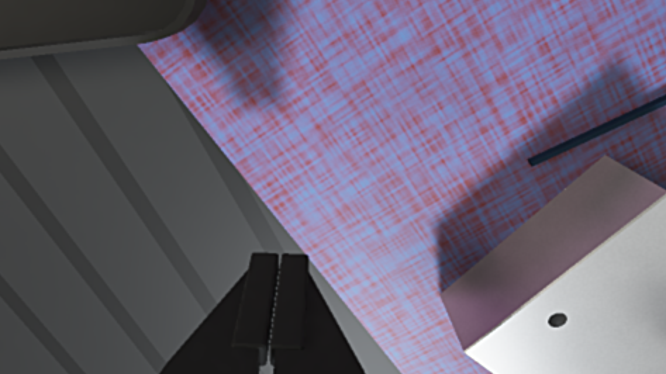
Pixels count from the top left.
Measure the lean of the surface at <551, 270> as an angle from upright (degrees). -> 0°
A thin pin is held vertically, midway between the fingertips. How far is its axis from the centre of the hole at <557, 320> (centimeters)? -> 9 centimetres
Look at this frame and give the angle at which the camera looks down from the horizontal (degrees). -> 65°
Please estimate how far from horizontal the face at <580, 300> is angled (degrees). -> 0°
